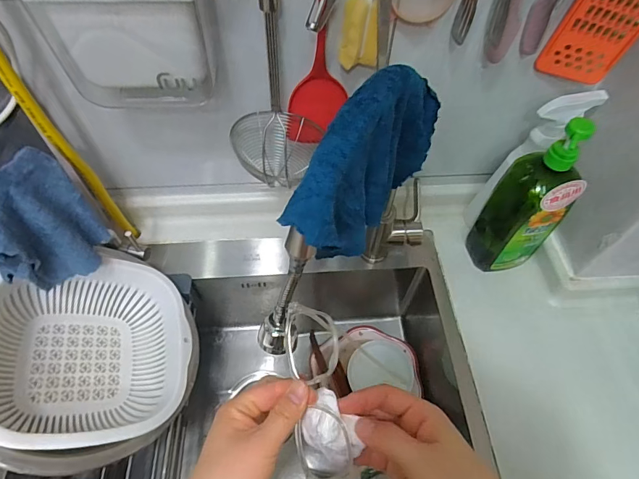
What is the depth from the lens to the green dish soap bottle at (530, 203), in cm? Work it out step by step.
Edges: (592, 120), (477, 268)
Physical size across the view: about 27.5 cm
Size in the image = sqrt((592 - 477)^2 + (268 - 120)^2) = 187 px
Focal length: about 400 px
Depth = focal length * physical size / size in the image = 400 * 27.5 / 187 = 58.8 cm
